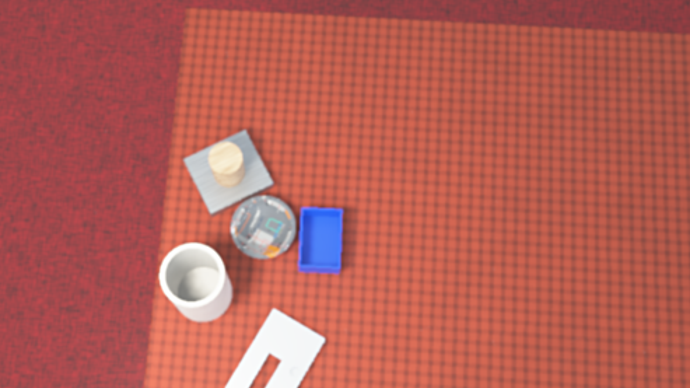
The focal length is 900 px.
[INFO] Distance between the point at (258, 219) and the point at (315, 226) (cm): 7.7
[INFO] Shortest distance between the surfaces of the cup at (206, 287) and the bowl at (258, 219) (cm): 3.5
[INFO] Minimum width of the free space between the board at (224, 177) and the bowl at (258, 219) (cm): 0.7
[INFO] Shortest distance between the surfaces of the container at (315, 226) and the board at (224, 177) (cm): 5.3
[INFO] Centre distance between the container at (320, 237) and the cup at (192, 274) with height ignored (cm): 16.7
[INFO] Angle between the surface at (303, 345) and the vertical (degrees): 90
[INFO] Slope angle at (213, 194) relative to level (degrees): 0
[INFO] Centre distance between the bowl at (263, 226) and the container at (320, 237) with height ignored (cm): 7.6
